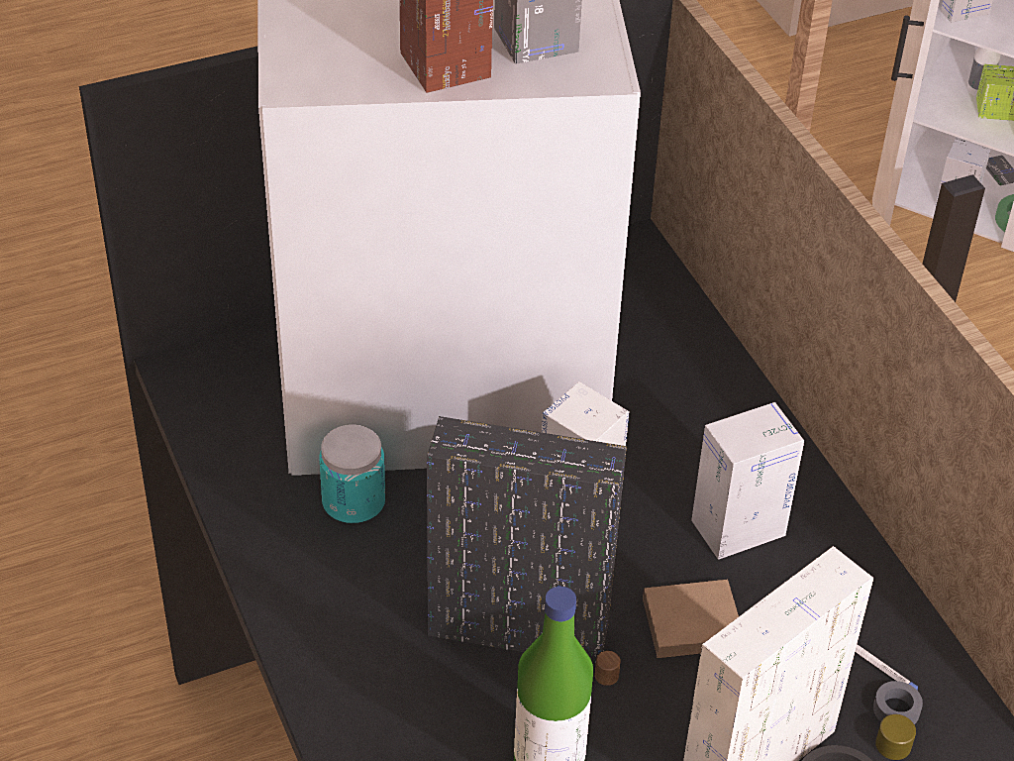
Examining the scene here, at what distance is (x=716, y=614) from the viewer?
7.275 ft

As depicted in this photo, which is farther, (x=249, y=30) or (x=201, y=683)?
(x=249, y=30)

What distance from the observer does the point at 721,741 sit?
1.941 metres

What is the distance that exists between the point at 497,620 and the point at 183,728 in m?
0.967

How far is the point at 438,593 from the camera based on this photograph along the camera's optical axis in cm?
215.3

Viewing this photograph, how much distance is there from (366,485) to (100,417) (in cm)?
126.2

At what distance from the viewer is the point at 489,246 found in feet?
7.024

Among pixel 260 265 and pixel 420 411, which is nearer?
pixel 420 411

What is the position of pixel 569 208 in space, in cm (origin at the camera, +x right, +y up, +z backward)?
(6.9, 18.7, -211.3)

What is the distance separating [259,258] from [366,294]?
0.352m

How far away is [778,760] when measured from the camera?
6.759 ft

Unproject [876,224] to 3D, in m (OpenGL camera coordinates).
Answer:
(0.412, 0.174, -2.159)

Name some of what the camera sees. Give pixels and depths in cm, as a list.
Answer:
- box (687,615): 221.5 cm
- cylinder (607,668): 215.0 cm

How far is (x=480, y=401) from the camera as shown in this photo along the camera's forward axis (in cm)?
231.7

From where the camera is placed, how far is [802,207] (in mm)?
2296

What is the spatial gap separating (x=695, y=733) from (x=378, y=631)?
42.2 cm

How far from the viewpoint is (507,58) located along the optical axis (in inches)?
80.61
